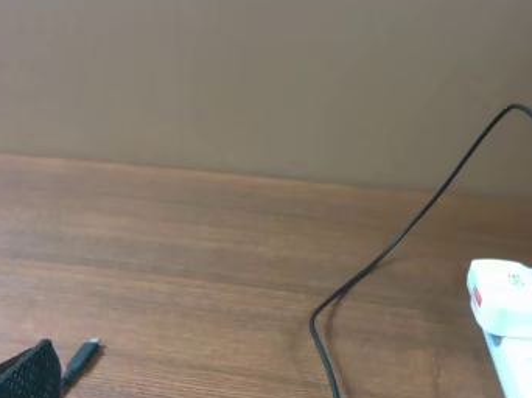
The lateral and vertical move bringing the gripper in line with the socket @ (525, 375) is 14.0 cm right and 16.9 cm down.
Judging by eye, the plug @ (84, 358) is 34.0 cm from the camera.
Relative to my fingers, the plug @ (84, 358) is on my left.
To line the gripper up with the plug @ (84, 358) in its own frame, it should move 14.9 cm left and 17.5 cm down.
